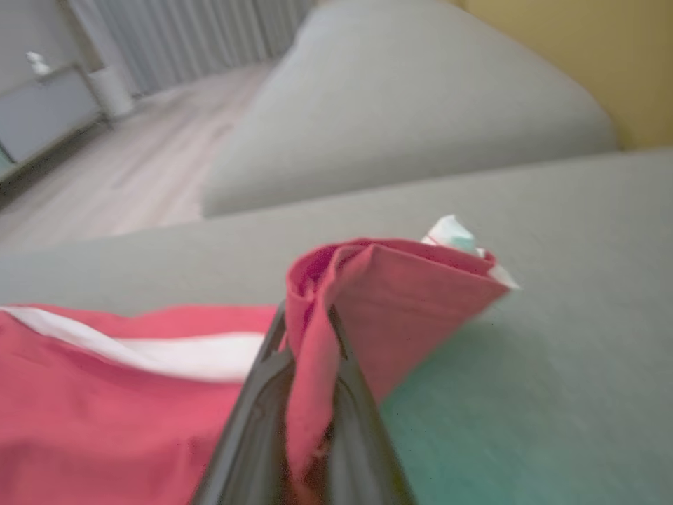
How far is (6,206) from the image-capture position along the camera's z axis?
177.4 cm

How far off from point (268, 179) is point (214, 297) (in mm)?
286

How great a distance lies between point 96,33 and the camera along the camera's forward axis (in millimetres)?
2895

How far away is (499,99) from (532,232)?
312 millimetres

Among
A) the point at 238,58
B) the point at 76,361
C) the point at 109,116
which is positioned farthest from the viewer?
the point at 238,58

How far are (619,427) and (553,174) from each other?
0.199 metres

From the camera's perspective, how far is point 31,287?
0.292 meters

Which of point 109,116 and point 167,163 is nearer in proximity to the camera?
point 167,163

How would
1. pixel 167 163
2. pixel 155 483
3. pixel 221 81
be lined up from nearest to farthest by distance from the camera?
pixel 155 483, pixel 167 163, pixel 221 81

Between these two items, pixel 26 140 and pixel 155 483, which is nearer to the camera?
pixel 155 483

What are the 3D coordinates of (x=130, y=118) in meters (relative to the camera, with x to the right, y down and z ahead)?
(-1.691, -1.100, 2.752)

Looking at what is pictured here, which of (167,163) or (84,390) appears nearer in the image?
(84,390)

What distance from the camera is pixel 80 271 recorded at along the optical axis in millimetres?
296

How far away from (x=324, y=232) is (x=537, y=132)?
1.023 feet

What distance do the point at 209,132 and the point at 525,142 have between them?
5.976 feet

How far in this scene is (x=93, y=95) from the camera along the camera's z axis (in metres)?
2.478

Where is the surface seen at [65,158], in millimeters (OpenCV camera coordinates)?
(-1894, -664, 2273)

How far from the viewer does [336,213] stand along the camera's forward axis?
0.284 metres

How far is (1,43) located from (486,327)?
3.326 m

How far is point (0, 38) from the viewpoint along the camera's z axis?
2096 millimetres

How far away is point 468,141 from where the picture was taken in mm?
430

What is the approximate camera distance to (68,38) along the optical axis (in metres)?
2.622

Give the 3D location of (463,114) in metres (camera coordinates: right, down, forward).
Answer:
(0.154, -0.168, 0.453)
